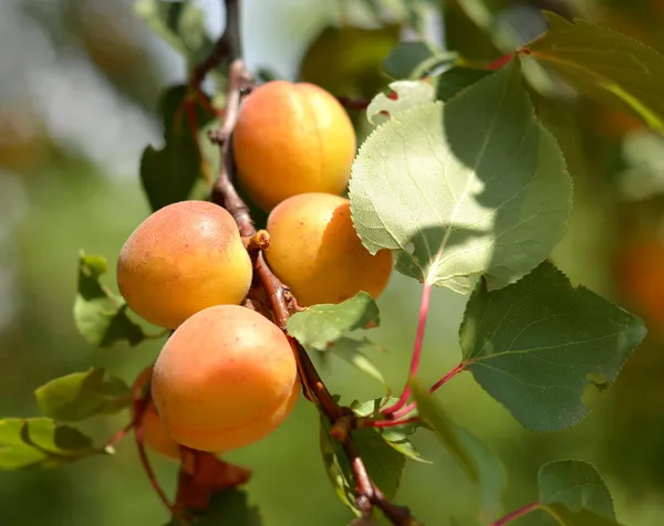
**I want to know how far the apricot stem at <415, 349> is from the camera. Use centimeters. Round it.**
34 cm or so.

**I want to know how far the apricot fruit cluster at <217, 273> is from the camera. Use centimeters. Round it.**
36 cm or so.

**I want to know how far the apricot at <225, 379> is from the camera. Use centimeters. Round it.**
33 cm or so.

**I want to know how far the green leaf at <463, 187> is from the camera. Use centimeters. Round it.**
36 cm or so.

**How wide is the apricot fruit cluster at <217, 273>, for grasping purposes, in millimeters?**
The apricot fruit cluster at <217, 273>: about 78 mm.

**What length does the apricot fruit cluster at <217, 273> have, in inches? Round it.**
Probably 5 in.

